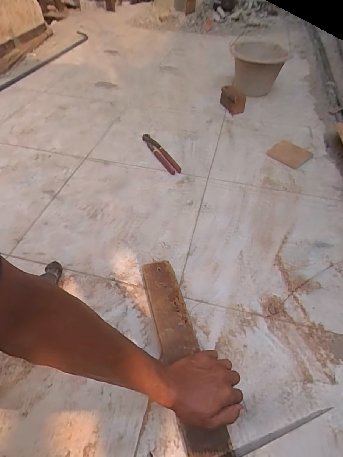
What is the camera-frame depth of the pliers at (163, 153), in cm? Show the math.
Opposite edges: (143, 134), (179, 173)
Real size parallel to the image plane ≈ 17.5 cm
Size in pixels = √((179 - 143)² + (173 - 134)²) = 53 px
Focal length ≈ 270 px
Distance = focal length · real size / size in pixels = 270 · 17.5 / 53 = 89.2 cm
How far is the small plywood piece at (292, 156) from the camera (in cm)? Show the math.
Opposite edges: (273, 145), (306, 162)
Real size parallel to the image plane ≈ 12.2 cm
Size in pixels = √((306 - 273)² + (162 - 145)²) = 37 px
Distance = focal length · real size / size in pixels = 270 · 12.2 / 37 = 89.0 cm
